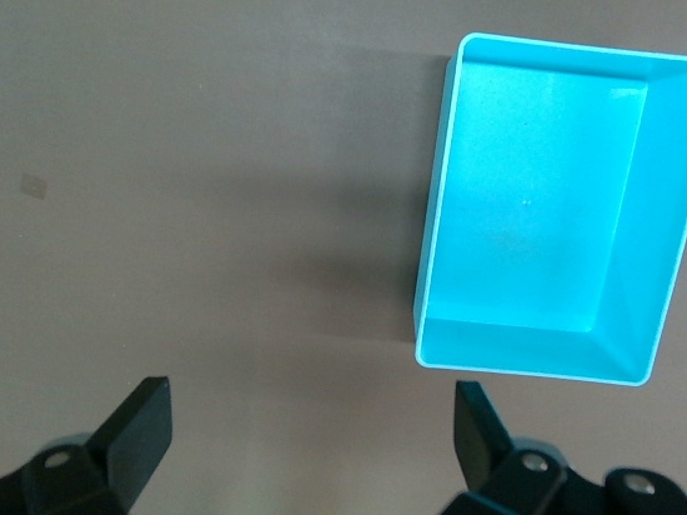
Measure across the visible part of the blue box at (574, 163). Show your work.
Actual size ~ 31.9 cm
Endpoints: (546, 375), (590, 46)
Size in the image = sqrt((590 - 546)**2 + (375 - 46)**2) = 332 px
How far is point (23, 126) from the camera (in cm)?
53.6
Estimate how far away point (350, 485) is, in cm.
62.8
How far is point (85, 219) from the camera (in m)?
0.558
